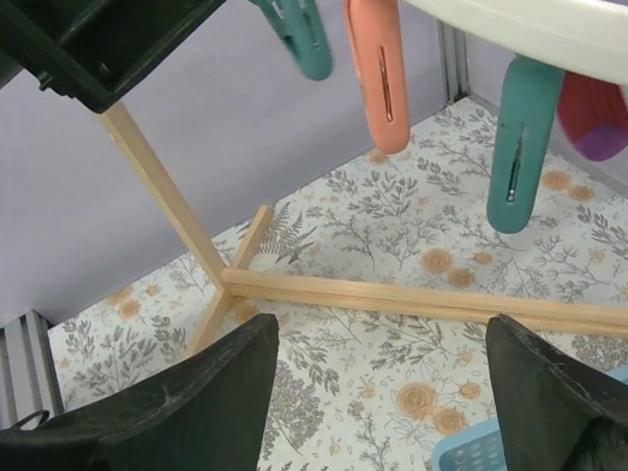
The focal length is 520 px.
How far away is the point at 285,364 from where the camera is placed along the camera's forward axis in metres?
0.587

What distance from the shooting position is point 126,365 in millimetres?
651

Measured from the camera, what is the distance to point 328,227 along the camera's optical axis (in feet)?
2.344

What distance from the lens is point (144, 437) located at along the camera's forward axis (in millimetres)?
70

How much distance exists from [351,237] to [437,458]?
35.0cm

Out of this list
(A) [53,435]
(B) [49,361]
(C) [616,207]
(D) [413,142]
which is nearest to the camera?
(A) [53,435]

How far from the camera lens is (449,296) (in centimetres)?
55.6

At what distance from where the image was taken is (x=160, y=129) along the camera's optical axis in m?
0.701

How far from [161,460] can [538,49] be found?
0.146m

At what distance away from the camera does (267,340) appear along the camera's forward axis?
0.135 meters

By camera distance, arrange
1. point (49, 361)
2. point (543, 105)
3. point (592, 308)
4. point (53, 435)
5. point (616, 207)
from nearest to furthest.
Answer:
point (53, 435)
point (543, 105)
point (592, 308)
point (616, 207)
point (49, 361)

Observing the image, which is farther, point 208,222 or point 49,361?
point 208,222

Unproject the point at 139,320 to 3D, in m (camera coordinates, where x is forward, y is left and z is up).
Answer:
(0.696, 0.221, -0.110)

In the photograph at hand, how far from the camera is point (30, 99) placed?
0.616 metres

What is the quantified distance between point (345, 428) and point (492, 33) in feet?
1.455

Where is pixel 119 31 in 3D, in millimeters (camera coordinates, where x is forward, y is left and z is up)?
(198, 68, 72)

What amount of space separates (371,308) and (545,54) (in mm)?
467

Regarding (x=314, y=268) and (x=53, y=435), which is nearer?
(x=53, y=435)

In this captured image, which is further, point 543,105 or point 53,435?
point 543,105

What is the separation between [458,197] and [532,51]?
1.802 feet

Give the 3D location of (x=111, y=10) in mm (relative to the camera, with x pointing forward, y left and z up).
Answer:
(194, 69, 78)

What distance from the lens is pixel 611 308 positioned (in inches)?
18.93

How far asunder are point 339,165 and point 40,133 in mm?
418
